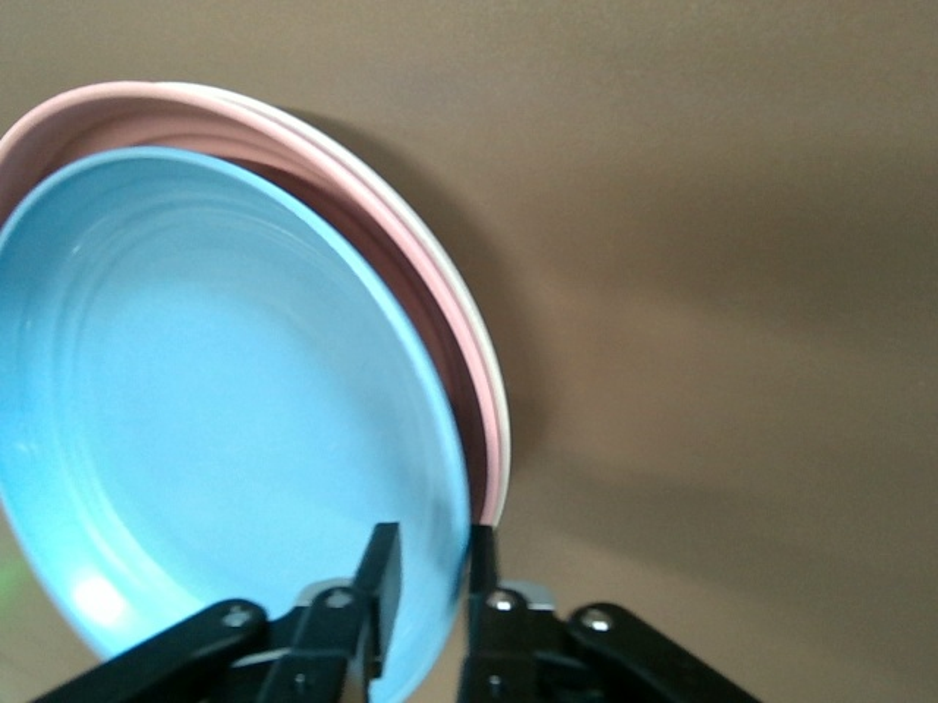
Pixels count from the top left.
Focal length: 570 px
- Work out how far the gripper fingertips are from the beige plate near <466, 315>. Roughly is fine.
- 7 cm.
